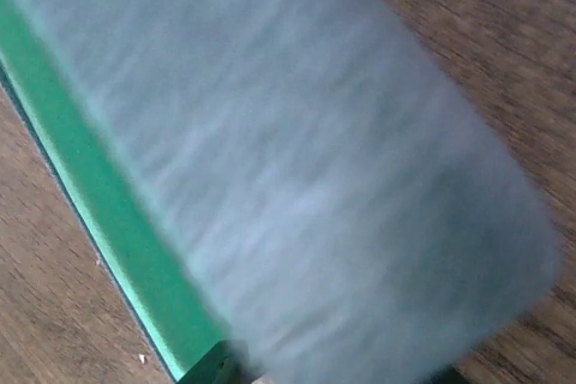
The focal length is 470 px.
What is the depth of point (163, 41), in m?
0.120
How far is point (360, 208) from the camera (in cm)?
10.1
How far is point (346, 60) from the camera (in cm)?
10.4
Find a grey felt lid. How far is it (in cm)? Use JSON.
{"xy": [281, 126], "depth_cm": 10.9}
